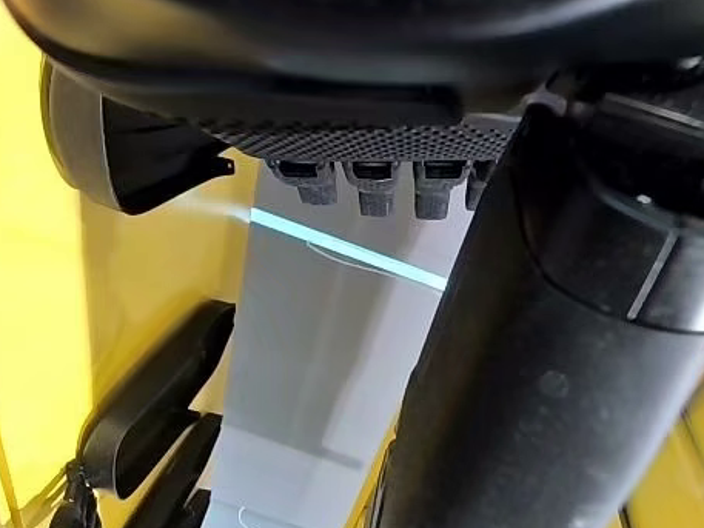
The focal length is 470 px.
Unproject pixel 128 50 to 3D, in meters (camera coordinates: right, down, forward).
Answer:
(-0.027, -0.027, 0.061)

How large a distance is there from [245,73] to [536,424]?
2.48 inches

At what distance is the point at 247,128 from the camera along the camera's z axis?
79 millimetres

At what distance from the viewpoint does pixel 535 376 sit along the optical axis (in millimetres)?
62

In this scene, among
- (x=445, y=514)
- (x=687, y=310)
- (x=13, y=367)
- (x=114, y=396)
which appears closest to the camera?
(x=687, y=310)

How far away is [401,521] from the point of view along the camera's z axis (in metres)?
0.089

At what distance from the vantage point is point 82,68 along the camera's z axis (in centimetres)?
6.5

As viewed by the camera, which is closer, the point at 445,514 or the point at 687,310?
the point at 687,310

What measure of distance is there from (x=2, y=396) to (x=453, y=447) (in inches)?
16.71

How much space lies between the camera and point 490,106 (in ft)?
0.211

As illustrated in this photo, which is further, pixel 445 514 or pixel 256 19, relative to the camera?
pixel 445 514

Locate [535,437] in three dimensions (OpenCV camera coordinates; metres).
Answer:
(0.027, 0.026, 0.067)

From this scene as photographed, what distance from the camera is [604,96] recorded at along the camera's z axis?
0.172 ft

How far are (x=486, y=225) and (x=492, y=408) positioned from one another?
27mm

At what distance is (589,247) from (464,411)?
3.3 cm

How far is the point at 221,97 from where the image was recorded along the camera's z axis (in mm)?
66

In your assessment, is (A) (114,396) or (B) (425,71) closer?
(B) (425,71)

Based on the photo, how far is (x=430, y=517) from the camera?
0.083 metres

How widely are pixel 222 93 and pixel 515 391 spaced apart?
58 mm

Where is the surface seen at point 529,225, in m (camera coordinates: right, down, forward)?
(0.023, -0.005, 0.058)

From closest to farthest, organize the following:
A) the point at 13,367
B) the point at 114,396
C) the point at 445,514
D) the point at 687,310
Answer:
1. the point at 687,310
2. the point at 445,514
3. the point at 13,367
4. the point at 114,396

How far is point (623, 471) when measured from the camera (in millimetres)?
67

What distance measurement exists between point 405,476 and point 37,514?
0.560 metres
